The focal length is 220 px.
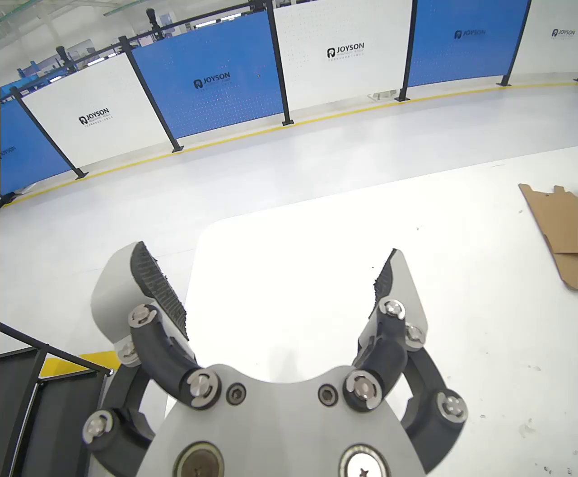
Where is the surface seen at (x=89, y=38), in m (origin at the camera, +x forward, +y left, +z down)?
(2.150, 2.184, -2.334)

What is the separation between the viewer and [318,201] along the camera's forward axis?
427 millimetres

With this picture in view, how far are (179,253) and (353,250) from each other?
1372 millimetres

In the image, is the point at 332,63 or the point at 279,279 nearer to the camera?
the point at 279,279

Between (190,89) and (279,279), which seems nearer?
(279,279)

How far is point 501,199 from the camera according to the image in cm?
35.0

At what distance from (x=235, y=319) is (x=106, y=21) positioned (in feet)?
11.950

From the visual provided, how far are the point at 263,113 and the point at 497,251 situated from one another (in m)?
2.653

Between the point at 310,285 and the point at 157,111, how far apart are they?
9.181ft

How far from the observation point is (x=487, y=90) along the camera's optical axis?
2.464 m

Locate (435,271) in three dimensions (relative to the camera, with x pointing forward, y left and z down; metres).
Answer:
(0.289, -0.211, 0.037)

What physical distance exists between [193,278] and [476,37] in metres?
3.713

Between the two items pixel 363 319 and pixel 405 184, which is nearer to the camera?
pixel 363 319

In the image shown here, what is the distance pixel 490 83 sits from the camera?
2438 mm

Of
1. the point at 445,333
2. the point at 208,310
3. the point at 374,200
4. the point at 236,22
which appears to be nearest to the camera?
the point at 445,333

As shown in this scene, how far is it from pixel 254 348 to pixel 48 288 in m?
2.145

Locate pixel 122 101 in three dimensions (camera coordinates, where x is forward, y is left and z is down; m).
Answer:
(2.120, 1.656, -1.484)

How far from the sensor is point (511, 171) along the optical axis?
0.391 m

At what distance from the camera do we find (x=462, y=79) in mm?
2412

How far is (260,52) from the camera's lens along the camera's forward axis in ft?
6.628

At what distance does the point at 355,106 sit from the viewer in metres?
2.532

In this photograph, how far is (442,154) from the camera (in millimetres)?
1686

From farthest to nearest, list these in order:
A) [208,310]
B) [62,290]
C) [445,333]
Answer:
[62,290]
[208,310]
[445,333]
